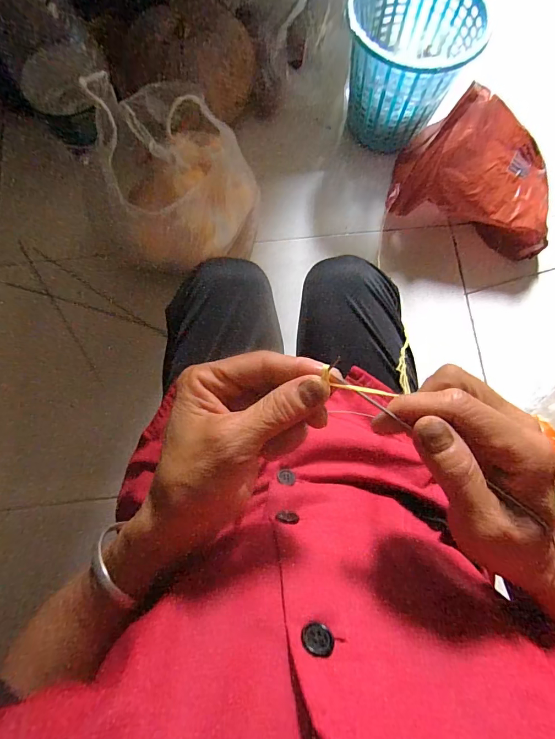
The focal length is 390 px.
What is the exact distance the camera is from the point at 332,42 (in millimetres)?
835

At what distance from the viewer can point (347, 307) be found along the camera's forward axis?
0.473 m

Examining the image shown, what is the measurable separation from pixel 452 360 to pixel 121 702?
0.789 metres

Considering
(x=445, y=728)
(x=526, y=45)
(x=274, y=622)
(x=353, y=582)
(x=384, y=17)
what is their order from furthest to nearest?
(x=526, y=45) > (x=384, y=17) > (x=353, y=582) > (x=274, y=622) > (x=445, y=728)

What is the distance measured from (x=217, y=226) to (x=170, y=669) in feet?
2.165

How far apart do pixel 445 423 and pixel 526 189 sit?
824mm

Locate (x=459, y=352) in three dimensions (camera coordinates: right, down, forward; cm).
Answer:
(38.5, -3.5, 81.4)

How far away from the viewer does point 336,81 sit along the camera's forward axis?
2.917 feet

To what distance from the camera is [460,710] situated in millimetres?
179

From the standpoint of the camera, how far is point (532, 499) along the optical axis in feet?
0.622

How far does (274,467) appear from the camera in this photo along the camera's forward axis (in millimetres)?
372

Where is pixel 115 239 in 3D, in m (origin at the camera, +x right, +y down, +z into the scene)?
(-0.308, -0.249, 0.754)

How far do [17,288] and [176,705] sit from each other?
0.938m

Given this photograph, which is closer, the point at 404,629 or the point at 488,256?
the point at 404,629

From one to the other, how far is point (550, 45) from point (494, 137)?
0.543 m

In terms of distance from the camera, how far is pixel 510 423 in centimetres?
18.9

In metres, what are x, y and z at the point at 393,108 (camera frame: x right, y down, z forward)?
(0.236, -0.526, 0.773)

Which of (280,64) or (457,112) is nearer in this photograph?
(457,112)

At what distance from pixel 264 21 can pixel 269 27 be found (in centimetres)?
1.5

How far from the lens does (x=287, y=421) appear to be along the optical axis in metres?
0.207

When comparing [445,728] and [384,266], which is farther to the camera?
[384,266]

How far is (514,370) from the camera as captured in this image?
78.5 cm

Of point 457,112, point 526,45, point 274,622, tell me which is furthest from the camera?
point 526,45
